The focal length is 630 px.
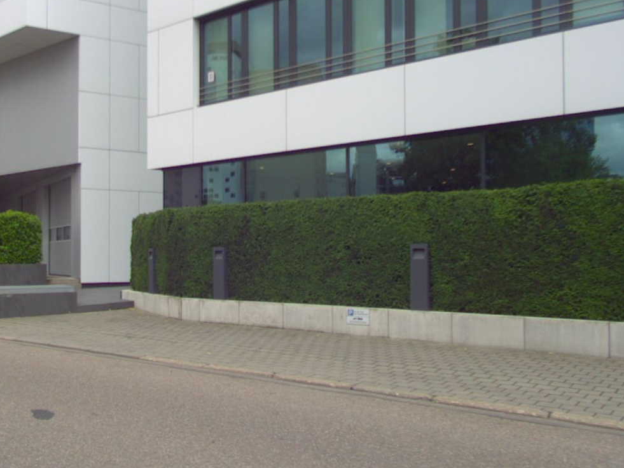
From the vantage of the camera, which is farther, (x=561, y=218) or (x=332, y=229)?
(x=332, y=229)

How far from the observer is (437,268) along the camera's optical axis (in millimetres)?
10025

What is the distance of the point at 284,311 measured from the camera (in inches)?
444

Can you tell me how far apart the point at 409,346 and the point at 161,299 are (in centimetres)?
603

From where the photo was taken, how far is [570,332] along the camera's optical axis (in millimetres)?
8979

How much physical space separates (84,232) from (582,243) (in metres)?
15.7

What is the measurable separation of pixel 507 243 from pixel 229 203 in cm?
513

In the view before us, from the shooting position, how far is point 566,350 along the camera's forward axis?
903 cm

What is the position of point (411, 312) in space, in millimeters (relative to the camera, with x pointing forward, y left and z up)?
(10088, -1477, -1165)

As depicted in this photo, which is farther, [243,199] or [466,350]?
[243,199]

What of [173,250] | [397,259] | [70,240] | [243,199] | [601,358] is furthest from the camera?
[70,240]

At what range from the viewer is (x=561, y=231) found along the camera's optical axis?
912cm

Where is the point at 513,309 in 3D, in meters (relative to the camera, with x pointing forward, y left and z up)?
(9.50, -2.76, -1.02)

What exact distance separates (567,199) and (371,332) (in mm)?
3358

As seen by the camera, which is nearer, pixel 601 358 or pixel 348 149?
pixel 601 358

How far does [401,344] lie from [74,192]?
14922mm

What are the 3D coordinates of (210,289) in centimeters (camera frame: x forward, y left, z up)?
(1240, 201, -106)

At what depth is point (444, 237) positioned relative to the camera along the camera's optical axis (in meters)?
9.97

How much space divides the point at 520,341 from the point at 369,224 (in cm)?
283

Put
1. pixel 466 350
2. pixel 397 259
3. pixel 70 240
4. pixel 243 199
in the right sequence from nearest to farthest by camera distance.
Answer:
1. pixel 466 350
2. pixel 397 259
3. pixel 243 199
4. pixel 70 240

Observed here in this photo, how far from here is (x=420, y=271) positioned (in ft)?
33.2

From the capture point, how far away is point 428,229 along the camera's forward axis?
33.2 ft

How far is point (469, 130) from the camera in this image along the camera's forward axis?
12.1 metres
